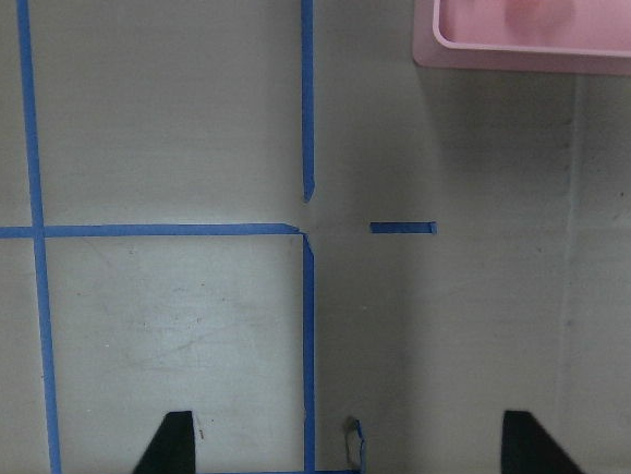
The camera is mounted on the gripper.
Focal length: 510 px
Depth of the spot at (312, 193) from the viewer? I need it in mm. Leave out the unit.
451
please estimate depth for the spot at (432, 216)
I need it in mm. Leave out the unit.
459
depth of the spot at (250, 21)
I need it in mm. Leave out the unit.
432
Estimate the camera's range to the spot at (81, 12). I need it in mm. Leave out the unit.
425
Could you estimate how far the spot at (213, 378) is from the camera? I need it in mm. Leave out the unit.
470
So how far away from us is the spot at (502, 129) in this picture? I need it in mm. Leave out the unit.
451
What is the depth value of the spot at (592, 182)? I need it in mm. Leave out the unit.
460
What distance separates the spot at (432, 216) from the spot at (250, 21)? I need it in mm. Leave out the unit.
233
